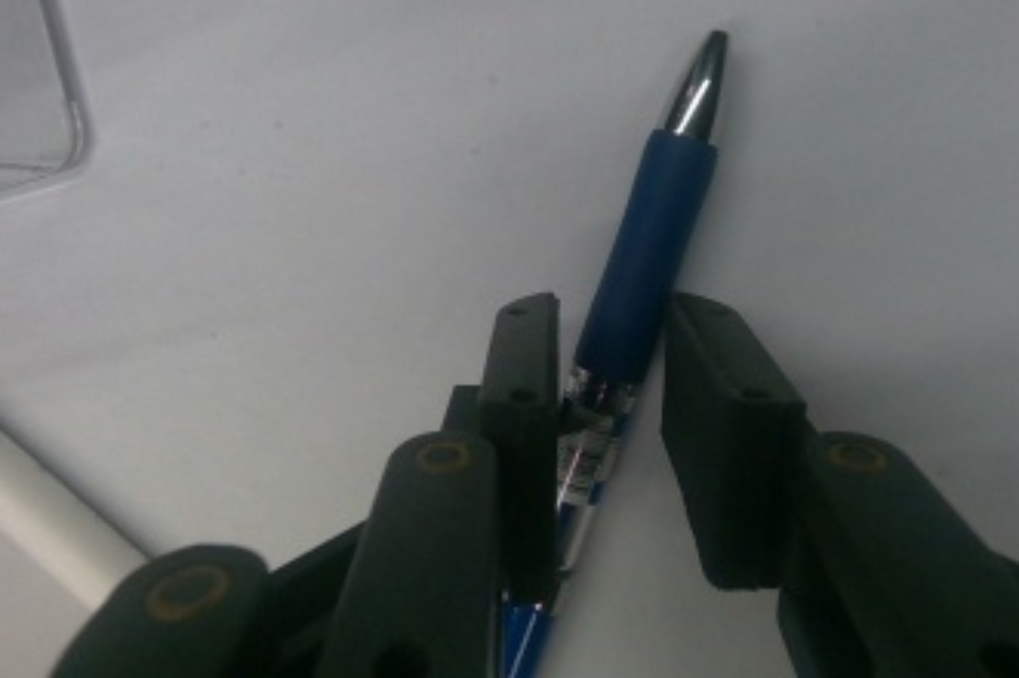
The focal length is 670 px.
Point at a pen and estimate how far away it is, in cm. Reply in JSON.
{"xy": [675, 171], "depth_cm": 9.8}
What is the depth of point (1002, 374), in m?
0.099
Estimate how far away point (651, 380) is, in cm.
10.8
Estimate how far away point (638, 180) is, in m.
0.102
